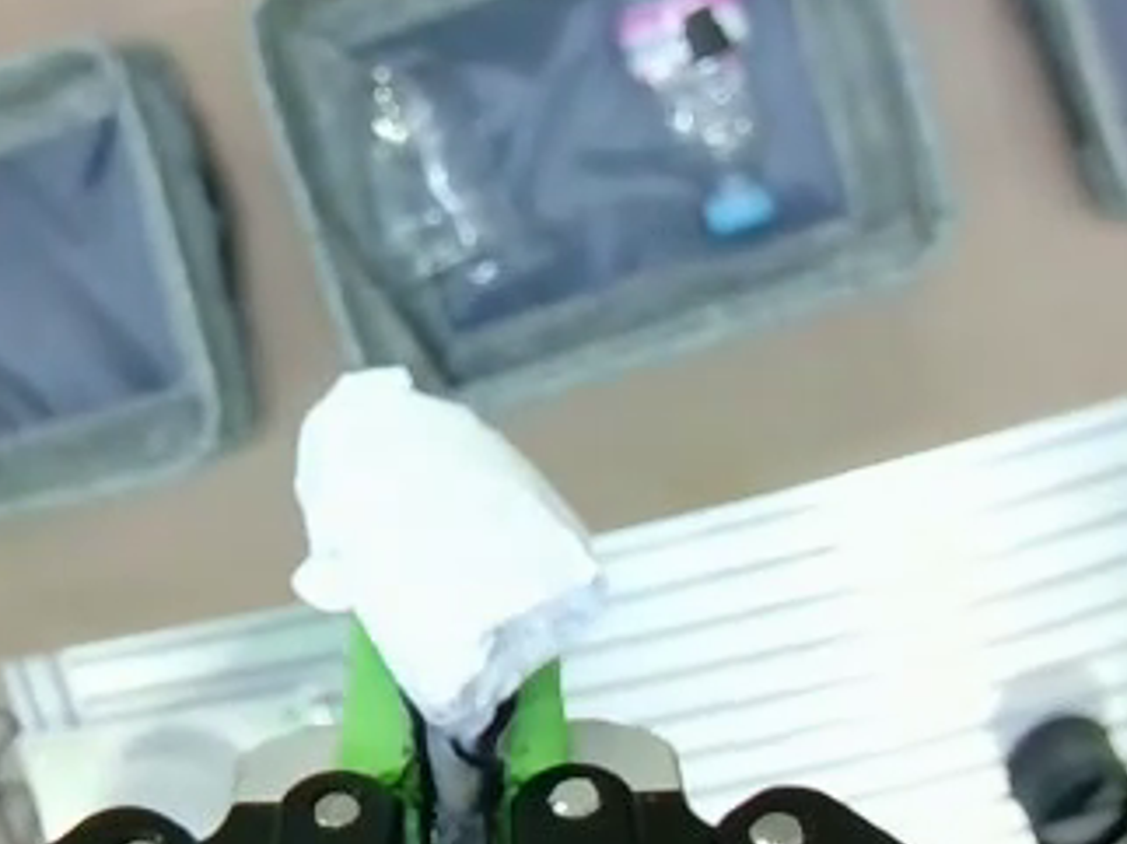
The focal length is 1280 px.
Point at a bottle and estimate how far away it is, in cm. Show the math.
Pixel: (673, 22)
Endpoints: (629, 67), (736, 48)
Size in the image = √((736 - 629)² + (67 - 48)²) = 109 px
Actual size ≈ 5.1 cm
Depth = focal length × actual size / size in the image = 1280 × 5.1 / 109 = 59.9 cm
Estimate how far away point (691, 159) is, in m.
0.618
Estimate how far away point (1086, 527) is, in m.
0.745
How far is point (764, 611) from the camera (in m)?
0.797
